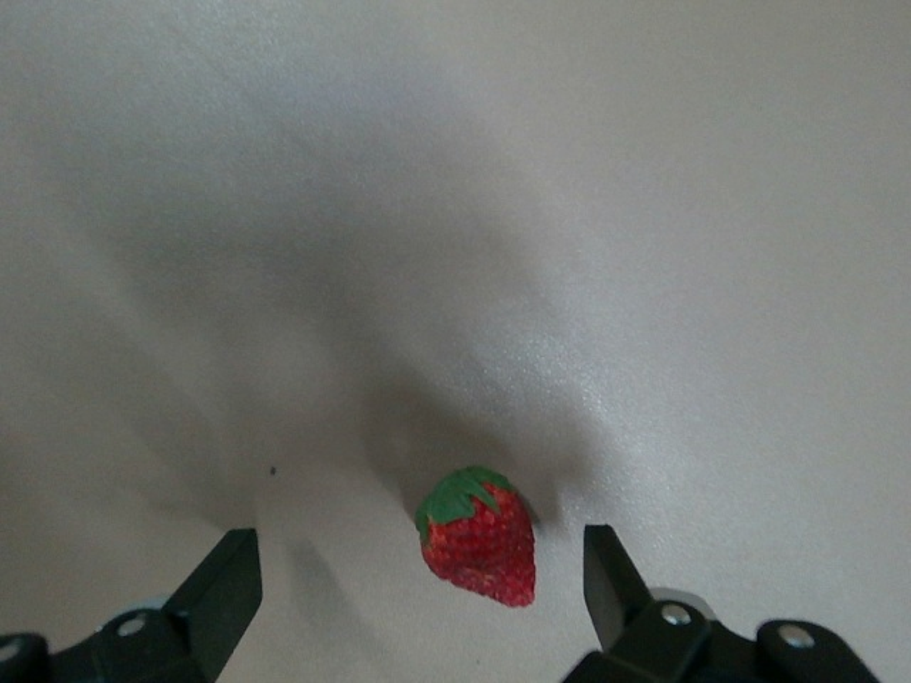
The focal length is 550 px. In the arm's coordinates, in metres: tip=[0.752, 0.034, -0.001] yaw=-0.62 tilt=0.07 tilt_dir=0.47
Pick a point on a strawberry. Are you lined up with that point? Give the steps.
Strawberry: pixel (473, 522)
Spot straight below the gripper: (422, 544)
Gap right in the picture ≈ 0.015 m
Gap up in the picture ≈ 0.014 m
Picture right, in the arm's axes = (cos(yaw), sin(yaw)) = (cos(-0.62), sin(-0.62)) = (0.814, -0.581)
Picture up, in the arm's axes = (-sin(yaw), cos(yaw)) = (0.581, 0.814)
Move = gap right · picture right + gap up · picture up = 0.015 · (0.814, -0.581) + 0.014 · (0.581, 0.814) = (0.020, 0.003) m
Goal = tip + move = (0.752, 0.034) + (0.020, 0.003) = (0.772, 0.037) m
Distance to move = √(0.020² + 0.003²) = 0.02022 m
Lined up (within 0.02 m)? 0.02022 ≥ 0.02, so no
